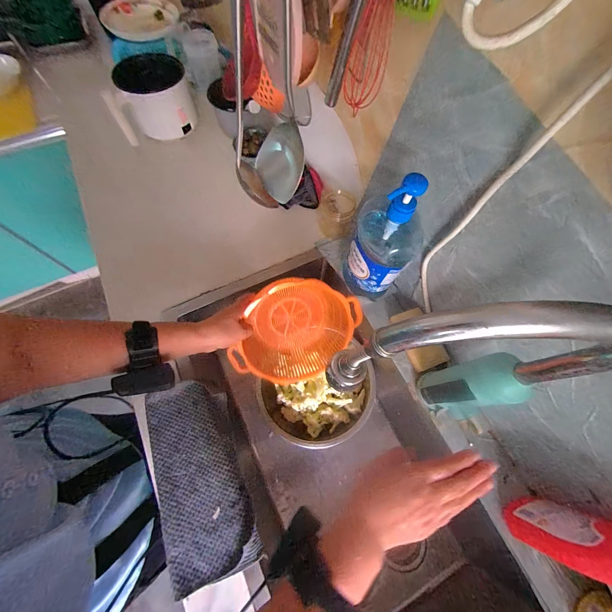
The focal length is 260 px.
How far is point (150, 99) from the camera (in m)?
0.630
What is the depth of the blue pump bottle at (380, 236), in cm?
43.6
